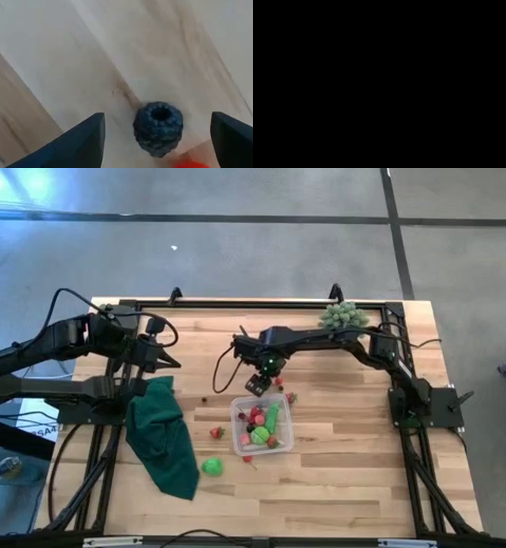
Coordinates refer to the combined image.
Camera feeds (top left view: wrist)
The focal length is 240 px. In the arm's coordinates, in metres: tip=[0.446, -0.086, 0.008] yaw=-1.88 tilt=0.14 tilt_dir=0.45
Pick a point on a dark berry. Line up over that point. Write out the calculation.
Dark berry: at (157, 128)
Spot straight below the gripper: (160, 123)
Offset right in the image ~ -0.002 m
Offset up in the image ~ -0.002 m
Image right, in the arm's axes = (cos(yaw), sin(yaw)) = (cos(-1.88), sin(-1.88)) = (-0.304, -0.953)
Image up, in the arm's axes = (-sin(yaw), cos(yaw)) = (0.953, -0.304)
Move = offset right * image right + offset up * image up = -0.002 * (-0.304, -0.953) + (-0.002) * (0.953, -0.304) = (-0.001, 0.003) m
Target = tip + move = (0.446, -0.086) + (-0.001, 0.003) = (0.445, -0.083) m
Distance to move = sqrt((-0.001)**2 + 0.003**2) = 0.003 m
Lined up before the move (within 0.02 m)? 0.003 < 0.02, so yes
